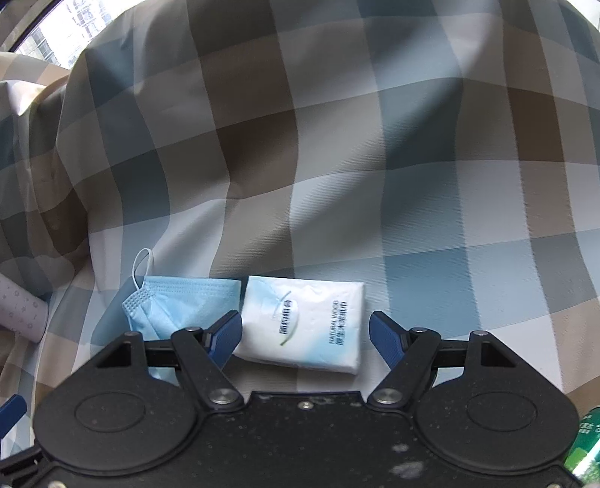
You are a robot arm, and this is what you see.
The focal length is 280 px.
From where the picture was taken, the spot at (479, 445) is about 3.9 cm away.
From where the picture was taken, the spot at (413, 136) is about 16.0 cm away.
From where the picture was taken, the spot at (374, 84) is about 16.5 cm away.
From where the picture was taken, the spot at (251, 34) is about 15.6 cm away.
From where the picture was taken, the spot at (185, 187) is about 22.0 cm away.
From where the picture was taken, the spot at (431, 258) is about 17.9 cm away.
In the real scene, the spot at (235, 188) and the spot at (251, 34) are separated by 12.1 cm, point to point.
